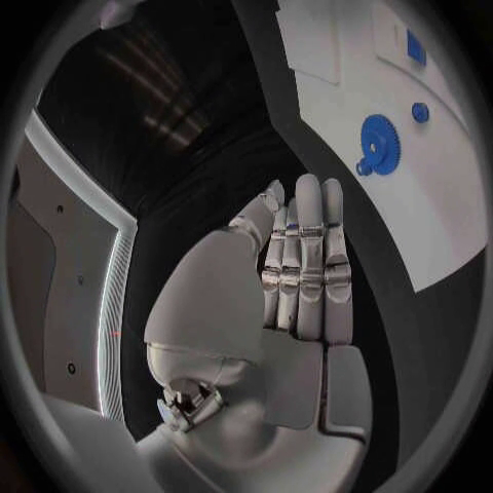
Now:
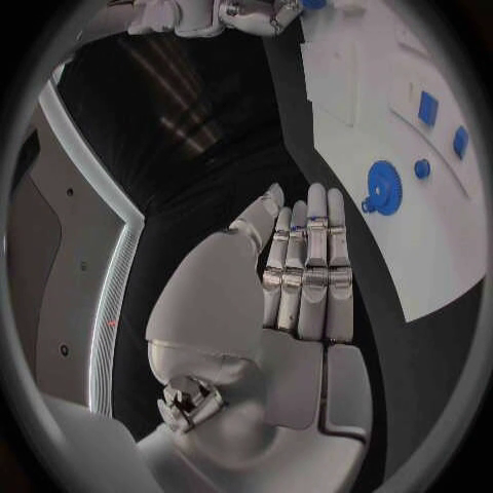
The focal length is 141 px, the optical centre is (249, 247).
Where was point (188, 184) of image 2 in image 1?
[177, 179]
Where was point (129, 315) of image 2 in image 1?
[131, 321]
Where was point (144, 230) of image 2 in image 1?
[137, 233]
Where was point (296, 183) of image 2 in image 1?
[286, 160]
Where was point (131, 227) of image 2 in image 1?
[125, 232]
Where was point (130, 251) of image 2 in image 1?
[126, 256]
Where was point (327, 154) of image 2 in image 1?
[314, 122]
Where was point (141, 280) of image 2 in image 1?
[139, 284]
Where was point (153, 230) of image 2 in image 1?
[146, 232]
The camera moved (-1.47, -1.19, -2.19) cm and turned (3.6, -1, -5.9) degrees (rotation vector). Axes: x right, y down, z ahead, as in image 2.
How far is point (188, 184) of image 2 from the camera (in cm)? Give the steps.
Same point in image 1: (177, 179)
Lens distortion: too large to triangulate
Estimated depth ≈ 123.8 cm
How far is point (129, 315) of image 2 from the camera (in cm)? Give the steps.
Same point in image 1: (131, 321)
Lens distortion: too large to triangulate
Estimated depth ≈ 104.9 cm
